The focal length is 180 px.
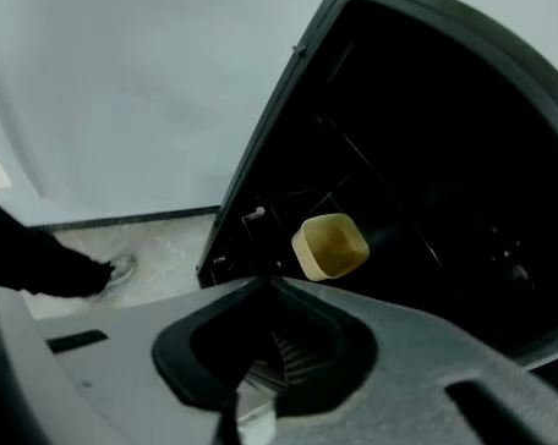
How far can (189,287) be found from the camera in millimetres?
833

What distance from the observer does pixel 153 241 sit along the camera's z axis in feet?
2.769

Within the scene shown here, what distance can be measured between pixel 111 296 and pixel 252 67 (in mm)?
1067

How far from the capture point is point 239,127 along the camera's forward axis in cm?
61.8

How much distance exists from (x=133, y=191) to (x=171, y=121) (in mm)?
375

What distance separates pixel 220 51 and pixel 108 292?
103.2 cm

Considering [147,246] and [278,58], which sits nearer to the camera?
[278,58]

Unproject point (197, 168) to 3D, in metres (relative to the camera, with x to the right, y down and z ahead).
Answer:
(-0.342, -0.221, 0.705)

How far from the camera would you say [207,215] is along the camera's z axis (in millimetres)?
1064

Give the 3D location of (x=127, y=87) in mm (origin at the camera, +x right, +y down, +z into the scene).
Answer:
(-395, -334, 309)

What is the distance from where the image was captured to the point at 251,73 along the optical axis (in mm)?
449

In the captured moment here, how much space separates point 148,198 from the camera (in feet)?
2.378

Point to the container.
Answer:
(329, 247)

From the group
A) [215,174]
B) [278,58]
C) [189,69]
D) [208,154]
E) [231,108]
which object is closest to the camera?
[189,69]

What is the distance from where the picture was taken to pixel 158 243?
2.796 feet

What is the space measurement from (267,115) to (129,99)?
44.3 centimetres

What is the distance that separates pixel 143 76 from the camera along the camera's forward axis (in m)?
0.309

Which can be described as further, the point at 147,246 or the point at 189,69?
the point at 147,246
